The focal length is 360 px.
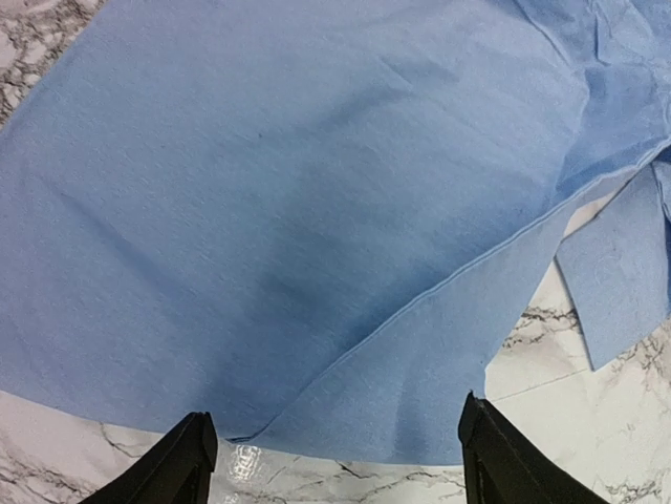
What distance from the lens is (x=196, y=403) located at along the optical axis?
0.551 feet

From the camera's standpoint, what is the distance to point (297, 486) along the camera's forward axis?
0.537 feet

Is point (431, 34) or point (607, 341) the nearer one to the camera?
point (607, 341)

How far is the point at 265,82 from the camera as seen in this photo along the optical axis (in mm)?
209

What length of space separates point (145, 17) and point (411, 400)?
322 millimetres

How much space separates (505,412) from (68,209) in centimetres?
29.1

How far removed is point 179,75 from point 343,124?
0.374 feet

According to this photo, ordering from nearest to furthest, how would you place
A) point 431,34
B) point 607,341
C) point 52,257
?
point 52,257 → point 607,341 → point 431,34

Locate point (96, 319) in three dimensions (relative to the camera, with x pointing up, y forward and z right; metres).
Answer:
(-0.039, 0.171, -0.128)

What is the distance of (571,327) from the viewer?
0.645 feet

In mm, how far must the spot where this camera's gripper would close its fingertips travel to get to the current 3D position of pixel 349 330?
91

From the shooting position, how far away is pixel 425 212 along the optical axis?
0.201 meters

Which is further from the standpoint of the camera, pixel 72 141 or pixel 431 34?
pixel 431 34

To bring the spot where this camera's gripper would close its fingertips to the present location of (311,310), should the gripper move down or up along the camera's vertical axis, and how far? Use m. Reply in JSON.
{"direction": "up", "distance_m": 0.020}

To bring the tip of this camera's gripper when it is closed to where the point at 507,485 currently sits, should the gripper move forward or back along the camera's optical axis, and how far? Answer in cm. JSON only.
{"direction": "back", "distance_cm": 2.8}

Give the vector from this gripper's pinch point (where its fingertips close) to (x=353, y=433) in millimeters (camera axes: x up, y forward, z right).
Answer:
(-44, 79, 13)

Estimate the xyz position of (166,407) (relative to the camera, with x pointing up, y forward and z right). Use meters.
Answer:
(-0.084, 0.166, -0.085)

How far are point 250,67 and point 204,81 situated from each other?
3.1 centimetres

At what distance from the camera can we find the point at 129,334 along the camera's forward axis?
0.563 ft

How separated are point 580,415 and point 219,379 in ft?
0.759

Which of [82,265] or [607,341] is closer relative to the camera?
[82,265]

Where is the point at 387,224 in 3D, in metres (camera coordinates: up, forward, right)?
(0.014, 0.197, 0.033)

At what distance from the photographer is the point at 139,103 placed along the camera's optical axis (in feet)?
0.654

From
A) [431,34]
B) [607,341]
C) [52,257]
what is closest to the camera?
[52,257]

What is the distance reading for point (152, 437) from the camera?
6.35 inches

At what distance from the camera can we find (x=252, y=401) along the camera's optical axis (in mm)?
171
